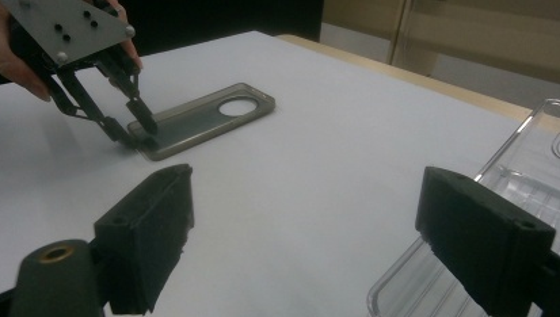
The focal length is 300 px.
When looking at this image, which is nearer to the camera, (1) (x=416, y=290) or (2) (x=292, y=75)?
(1) (x=416, y=290)

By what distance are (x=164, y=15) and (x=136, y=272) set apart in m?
1.09

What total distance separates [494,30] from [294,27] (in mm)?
938

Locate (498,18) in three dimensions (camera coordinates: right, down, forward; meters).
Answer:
(1.003, -0.645, 1.353)

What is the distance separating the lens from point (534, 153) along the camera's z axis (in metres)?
0.27

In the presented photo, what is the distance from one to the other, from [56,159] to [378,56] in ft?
7.04

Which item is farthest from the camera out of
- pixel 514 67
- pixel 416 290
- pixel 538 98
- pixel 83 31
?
pixel 538 98

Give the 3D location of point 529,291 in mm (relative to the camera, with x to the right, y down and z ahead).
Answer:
(56, 30, 66)

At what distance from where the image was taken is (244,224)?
233 mm

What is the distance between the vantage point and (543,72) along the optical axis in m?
1.33

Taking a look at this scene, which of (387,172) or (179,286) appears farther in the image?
(387,172)

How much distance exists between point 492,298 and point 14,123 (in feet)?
1.52

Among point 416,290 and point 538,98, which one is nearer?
point 416,290

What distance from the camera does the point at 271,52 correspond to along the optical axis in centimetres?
55.1

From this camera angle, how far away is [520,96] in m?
1.93

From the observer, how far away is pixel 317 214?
0.791 feet

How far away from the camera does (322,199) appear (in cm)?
25.5

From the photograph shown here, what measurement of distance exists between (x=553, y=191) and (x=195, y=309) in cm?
30.1

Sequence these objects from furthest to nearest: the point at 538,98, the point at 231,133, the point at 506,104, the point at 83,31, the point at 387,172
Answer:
the point at 538,98 > the point at 506,104 > the point at 231,133 > the point at 387,172 > the point at 83,31

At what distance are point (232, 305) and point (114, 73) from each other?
234 mm

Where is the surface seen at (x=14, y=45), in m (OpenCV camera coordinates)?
(-0.209, -0.089, 0.230)

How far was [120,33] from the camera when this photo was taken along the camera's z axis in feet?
0.80

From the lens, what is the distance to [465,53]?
4.975 ft
